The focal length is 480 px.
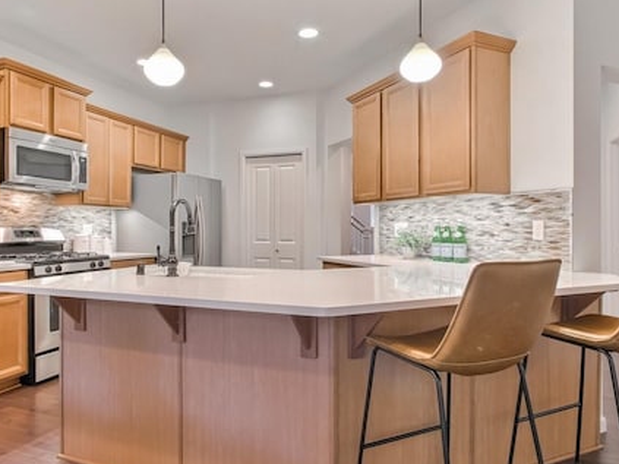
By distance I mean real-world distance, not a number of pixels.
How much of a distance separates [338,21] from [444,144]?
1317 millimetres

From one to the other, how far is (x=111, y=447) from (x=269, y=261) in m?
3.79

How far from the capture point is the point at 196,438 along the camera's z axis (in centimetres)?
202

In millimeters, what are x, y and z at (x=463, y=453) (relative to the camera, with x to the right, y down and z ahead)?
(665, 964, 2151)

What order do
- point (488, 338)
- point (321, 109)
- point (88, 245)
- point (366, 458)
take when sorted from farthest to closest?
point (321, 109) > point (88, 245) > point (366, 458) > point (488, 338)

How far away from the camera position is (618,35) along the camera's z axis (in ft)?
9.84

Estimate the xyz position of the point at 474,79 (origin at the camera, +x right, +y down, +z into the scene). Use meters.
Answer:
(1.03, -0.96, 3.08)

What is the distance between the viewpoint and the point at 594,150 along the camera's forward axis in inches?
114

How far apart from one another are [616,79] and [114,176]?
4.30m

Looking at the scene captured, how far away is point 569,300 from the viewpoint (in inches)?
95.2

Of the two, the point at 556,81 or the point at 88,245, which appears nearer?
the point at 556,81

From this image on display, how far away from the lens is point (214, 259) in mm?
5707

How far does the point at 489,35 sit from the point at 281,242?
11.2ft

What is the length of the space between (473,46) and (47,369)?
12.3 feet

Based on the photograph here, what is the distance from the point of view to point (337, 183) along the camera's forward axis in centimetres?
559

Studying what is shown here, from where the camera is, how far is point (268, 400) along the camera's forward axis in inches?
74.9

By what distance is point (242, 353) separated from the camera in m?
1.94

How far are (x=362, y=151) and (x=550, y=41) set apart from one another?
1.70 meters

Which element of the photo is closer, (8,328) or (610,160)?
(8,328)

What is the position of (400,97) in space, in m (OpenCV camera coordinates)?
(0.69, -1.03, 3.71)

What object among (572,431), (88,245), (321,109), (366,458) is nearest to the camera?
(366,458)

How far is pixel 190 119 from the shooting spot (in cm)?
616

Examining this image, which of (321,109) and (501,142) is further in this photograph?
(321,109)
